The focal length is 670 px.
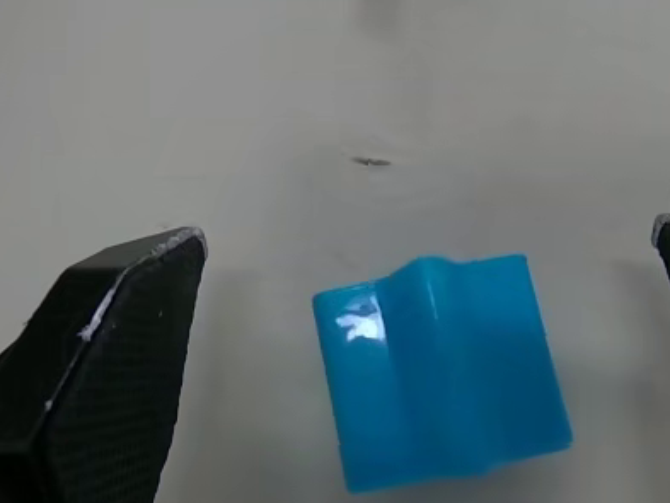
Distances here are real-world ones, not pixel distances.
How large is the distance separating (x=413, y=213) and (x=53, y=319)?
0.07 metres

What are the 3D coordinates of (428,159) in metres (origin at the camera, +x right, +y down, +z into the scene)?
(0.018, -0.017, 0.125)

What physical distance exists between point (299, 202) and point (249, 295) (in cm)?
2.0

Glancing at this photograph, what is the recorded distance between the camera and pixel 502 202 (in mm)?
121

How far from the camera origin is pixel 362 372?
9.4cm

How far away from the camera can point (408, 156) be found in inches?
4.94

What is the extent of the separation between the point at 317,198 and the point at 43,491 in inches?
2.92

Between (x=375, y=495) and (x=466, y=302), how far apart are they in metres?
0.03

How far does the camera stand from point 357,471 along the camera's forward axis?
91 mm

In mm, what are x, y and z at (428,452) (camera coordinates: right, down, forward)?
(12, 26, 90)

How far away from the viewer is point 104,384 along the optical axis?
0.226ft

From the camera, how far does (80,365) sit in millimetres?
65

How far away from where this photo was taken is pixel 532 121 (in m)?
0.12

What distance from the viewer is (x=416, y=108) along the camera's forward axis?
0.420 feet

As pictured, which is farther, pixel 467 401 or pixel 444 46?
pixel 444 46

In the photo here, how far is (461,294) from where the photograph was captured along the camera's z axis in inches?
3.72

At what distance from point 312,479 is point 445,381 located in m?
0.03

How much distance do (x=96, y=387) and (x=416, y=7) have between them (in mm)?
101

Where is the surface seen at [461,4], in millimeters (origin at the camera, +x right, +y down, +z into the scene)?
(26, -51, 134)

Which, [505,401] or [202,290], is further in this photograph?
[202,290]

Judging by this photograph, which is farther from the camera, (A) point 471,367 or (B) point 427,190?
(B) point 427,190
